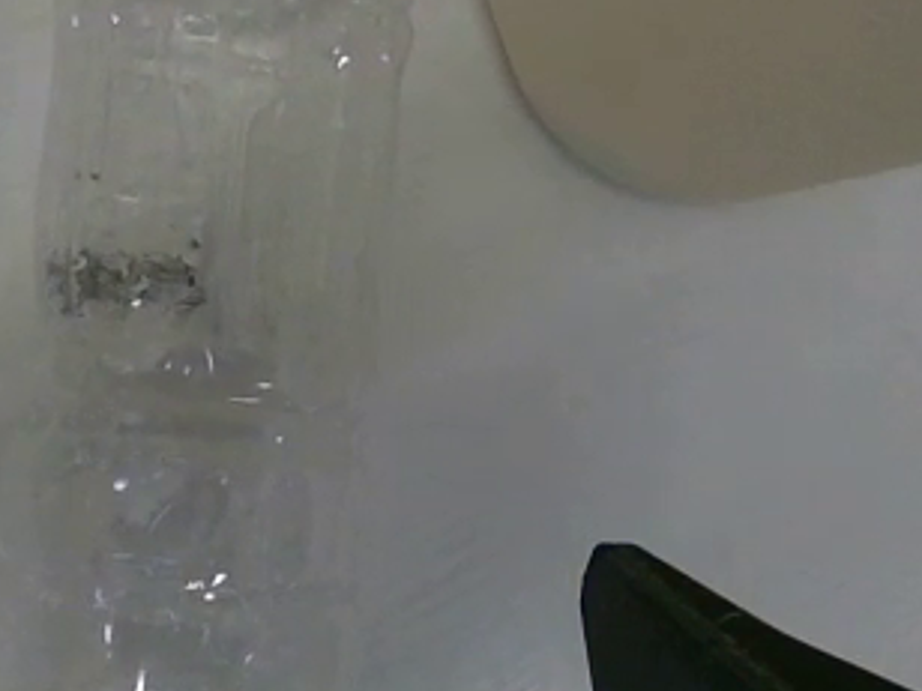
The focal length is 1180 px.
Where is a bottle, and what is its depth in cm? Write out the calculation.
Location: (234, 1)
Endpoints: (8, 470), (348, 502)
Size in the image = √((348 - 8)² + (502 - 470)²) = 342 px
Physical size ≈ 7.0 cm
Distance = focal length · physical size / size in the image = 1180 · 7.0 / 342 = 24.2 cm
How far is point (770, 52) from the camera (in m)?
0.270
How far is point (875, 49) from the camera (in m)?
0.279
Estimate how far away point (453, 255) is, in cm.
25.8
